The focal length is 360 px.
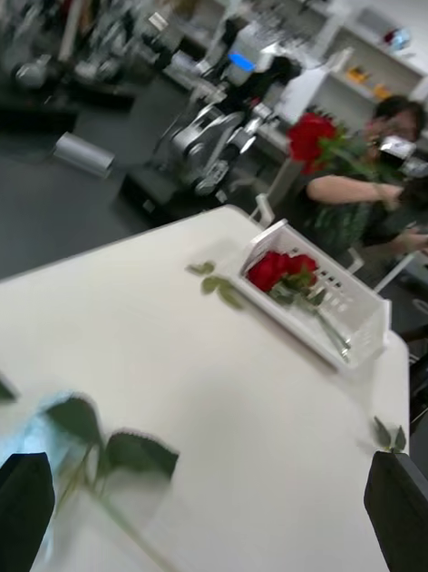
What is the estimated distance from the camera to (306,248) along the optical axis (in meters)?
0.978

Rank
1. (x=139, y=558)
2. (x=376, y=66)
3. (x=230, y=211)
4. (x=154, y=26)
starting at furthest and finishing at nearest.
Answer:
(x=376, y=66) → (x=154, y=26) → (x=230, y=211) → (x=139, y=558)

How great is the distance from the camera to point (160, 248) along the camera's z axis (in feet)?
2.634

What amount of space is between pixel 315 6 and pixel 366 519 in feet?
18.604

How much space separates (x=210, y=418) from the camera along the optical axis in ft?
1.746

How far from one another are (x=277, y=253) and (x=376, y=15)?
5.347m

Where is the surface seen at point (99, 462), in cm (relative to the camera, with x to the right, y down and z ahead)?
(-12.8, 19.8, 39.4)

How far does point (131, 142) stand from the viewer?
3191mm

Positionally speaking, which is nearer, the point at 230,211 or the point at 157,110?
the point at 230,211

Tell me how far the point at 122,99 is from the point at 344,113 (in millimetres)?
3099

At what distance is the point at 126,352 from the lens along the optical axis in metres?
0.545

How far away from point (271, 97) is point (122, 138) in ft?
5.296

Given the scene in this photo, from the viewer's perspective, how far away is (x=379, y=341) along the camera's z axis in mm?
770

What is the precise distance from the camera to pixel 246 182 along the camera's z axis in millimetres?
3667

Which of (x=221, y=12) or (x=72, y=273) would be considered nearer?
(x=72, y=273)

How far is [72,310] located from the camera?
55.2cm

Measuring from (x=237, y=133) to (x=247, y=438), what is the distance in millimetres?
1862

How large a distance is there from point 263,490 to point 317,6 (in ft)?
18.667

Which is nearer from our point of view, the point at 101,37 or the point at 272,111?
the point at 272,111

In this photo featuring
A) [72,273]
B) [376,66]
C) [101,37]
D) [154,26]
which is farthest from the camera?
[376,66]

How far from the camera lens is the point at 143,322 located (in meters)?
0.610

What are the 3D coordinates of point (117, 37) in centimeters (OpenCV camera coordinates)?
(-96.8, -249.3, 352.9)

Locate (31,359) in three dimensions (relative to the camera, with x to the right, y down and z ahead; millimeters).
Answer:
(-239, 97, 460)
